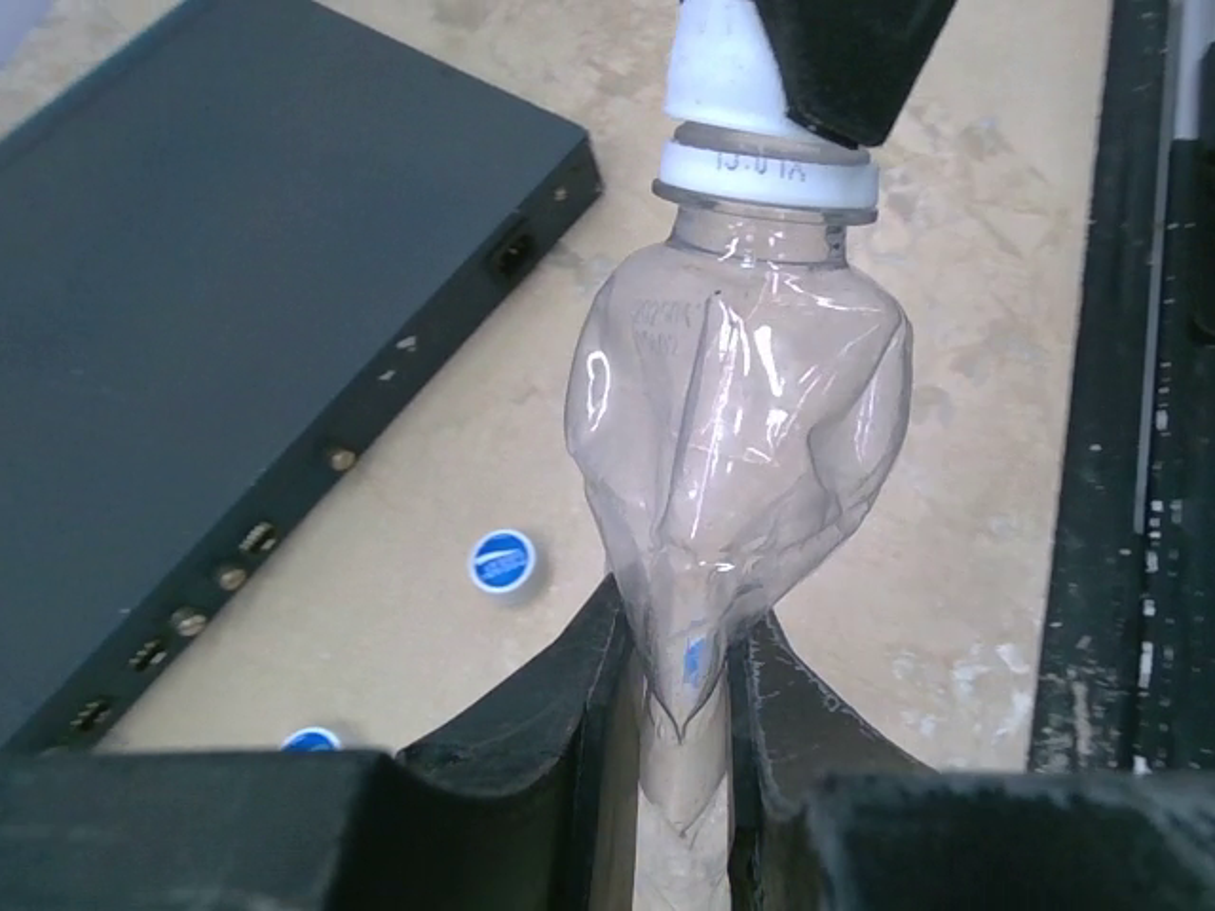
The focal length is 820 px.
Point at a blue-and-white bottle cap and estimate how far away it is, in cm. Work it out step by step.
Pixel: (500, 555)
Endpoints: (469, 561), (536, 561)
Size in the image = 536 - 469 = 67 px
Physical size ≈ 2.9 cm
Distance from the camera = focal length × physical size / size in the image = 820 × 2.9 / 67 = 35.5 cm
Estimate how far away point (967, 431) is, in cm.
38.2
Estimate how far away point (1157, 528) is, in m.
0.354
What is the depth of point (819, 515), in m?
0.115
